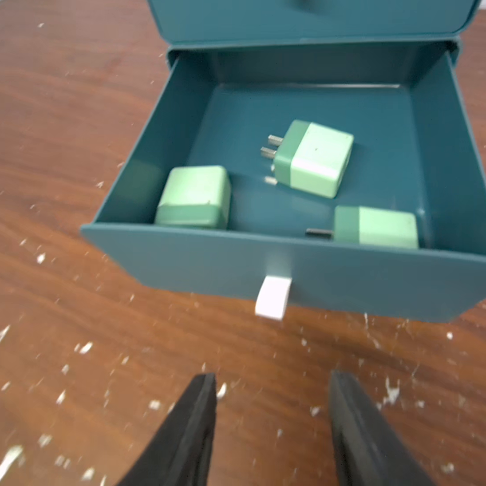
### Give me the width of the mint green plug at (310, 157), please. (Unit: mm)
About 47 mm.

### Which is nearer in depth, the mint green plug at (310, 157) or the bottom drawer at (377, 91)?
The mint green plug.

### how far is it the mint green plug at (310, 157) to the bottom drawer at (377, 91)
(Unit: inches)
About 4.6 in.

